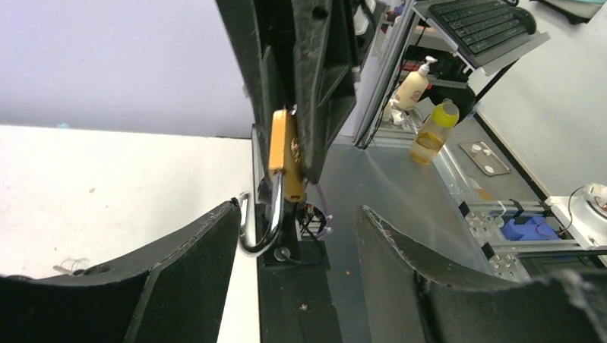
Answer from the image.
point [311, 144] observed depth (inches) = 6.1
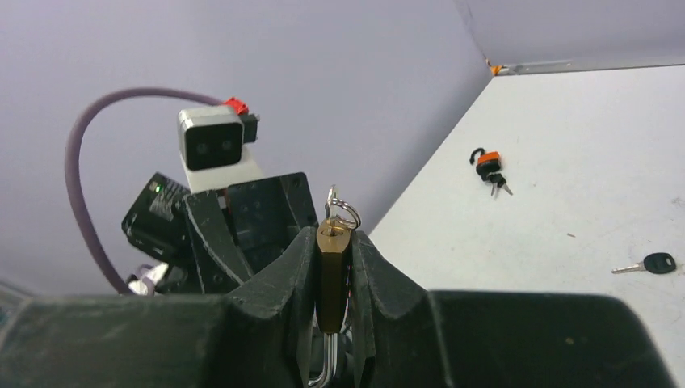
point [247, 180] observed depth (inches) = 10.8
